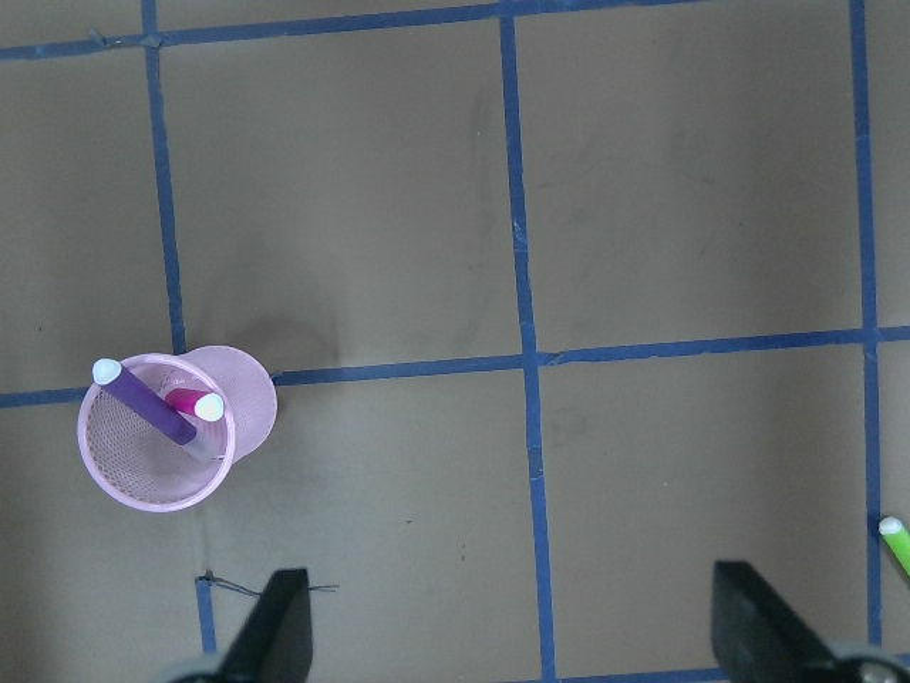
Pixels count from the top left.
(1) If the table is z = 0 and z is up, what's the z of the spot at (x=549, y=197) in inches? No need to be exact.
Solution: 0 inches
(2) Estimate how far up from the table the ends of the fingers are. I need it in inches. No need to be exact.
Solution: 12 inches
